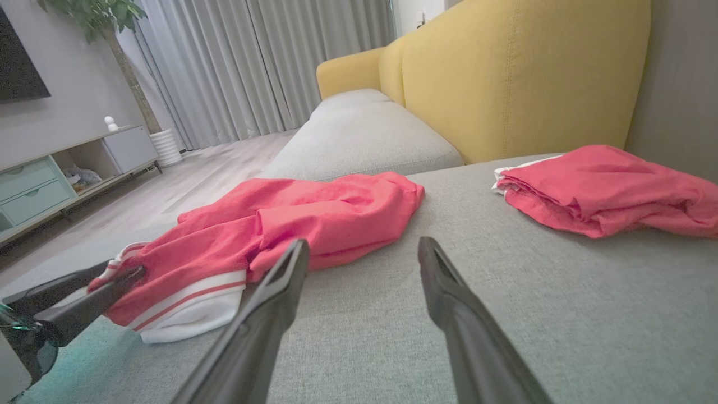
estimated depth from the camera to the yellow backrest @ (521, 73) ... 20.6 inches
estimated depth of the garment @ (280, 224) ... 9.9 inches
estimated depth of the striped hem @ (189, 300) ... 9.3 inches
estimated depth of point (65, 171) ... 80.4 inches
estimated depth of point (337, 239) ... 9.5 inches
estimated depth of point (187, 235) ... 10.4 inches
